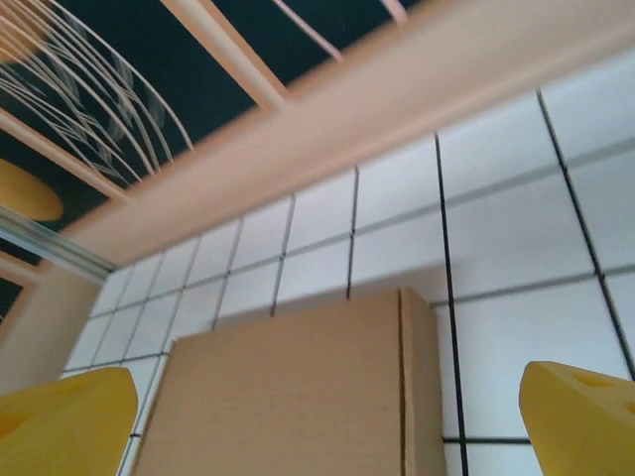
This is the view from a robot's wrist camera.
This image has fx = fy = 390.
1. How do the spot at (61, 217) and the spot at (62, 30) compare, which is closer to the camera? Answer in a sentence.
That would be the spot at (62, 30).
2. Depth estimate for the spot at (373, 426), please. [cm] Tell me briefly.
Maybe 24.1cm.
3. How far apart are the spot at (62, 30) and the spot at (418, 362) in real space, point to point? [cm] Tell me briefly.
roughly 48.7cm
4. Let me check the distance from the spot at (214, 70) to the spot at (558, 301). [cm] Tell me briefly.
About 40.0cm apart.
